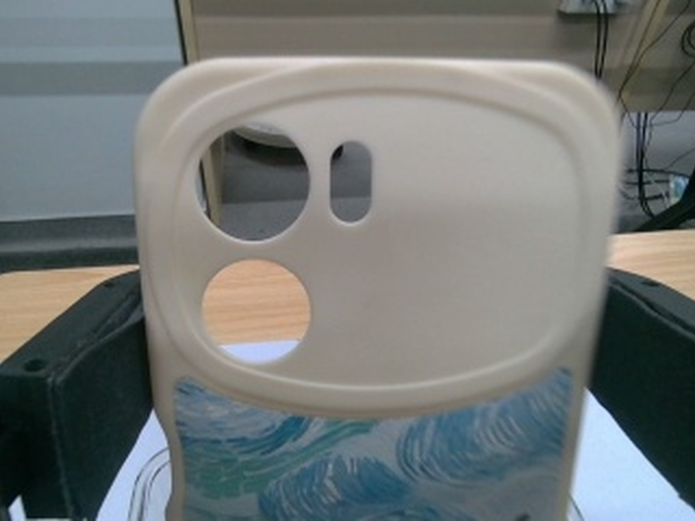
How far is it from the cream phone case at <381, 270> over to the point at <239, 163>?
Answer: In the real scene, the cream phone case at <381, 270> and the point at <239, 163> are separated by 69.5 inches, point to point.
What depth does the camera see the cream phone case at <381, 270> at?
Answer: The distance from the camera to the cream phone case at <381, 270> is 3.0 inches.
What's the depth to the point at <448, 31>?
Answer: The point at <448, 31> lies at roughly 46.7 inches from the camera.
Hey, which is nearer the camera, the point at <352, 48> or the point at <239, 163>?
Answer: Between the point at <352, 48> and the point at <239, 163>, the one more in the foreground is the point at <352, 48>.
